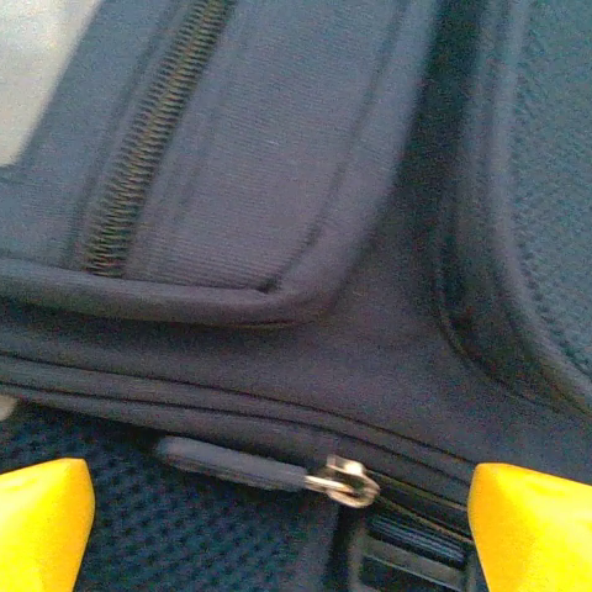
<question>how far is the dark zip off the gripper line vertically in the hand cam
In centimeters, please.</question>
<answer>up 6.4 cm</answer>
<question>What is the lateral distance, with direction, from the gripper tips to the small zipper slider at (343, 480)? In centimeters, please.</question>
<answer>right 1.3 cm</answer>
<question>Is the dark zip left or right of the gripper, and by how much? In centimeters, please.</question>
<answer>left 2.4 cm</answer>
<question>How far must the end effector move forward until its tips are level with the dark zip? In centimeters, please.</question>
<answer>about 3.1 cm</answer>
<question>How far forward until the jaws are level with the small zipper slider at (343, 480)? In centimeters, please.</question>
<answer>about 0.7 cm</answer>
